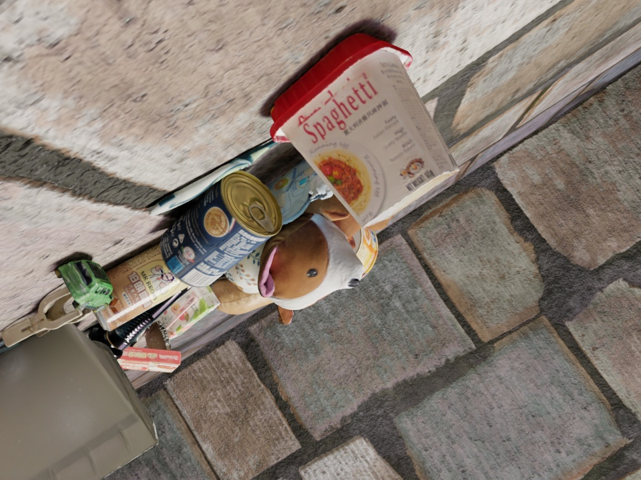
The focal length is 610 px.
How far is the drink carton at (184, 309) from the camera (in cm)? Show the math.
Edge pixels: (163, 328), (212, 291)
Real size ≈ 11.4 cm
Size in pixels = √((212 - 163)² + (328 - 291)²) = 61 px
Depth = focal length · real size / size in pixels = 610 · 11.4 / 61 = 114.0 cm
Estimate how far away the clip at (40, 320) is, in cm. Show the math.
Edge pixels: (4, 344), (90, 310)
Real size ≈ 9.6 cm
Size in pixels = √((90 - 4)² + (344 - 310)²) = 92 px
Depth = focal length · real size / size in pixels = 610 · 9.6 / 92 = 63.7 cm
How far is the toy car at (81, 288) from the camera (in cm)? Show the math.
Edge pixels: (74, 260), (101, 309)
Real size ≈ 5.2 cm
Size in pixels = √((101 - 74)² + (309 - 260)²) = 56 px
Depth = focal length · real size / size in pixels = 610 · 5.2 / 56 = 56.6 cm
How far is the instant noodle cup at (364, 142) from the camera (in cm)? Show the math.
Edge pixels: (314, 65), (426, 193)
Real size ≈ 13.9 cm
Size in pixels = √((426 - 314)² + (193 - 65)²) = 170 px
Depth = focal length · real size / size in pixels = 610 · 13.9 / 170 = 49.9 cm
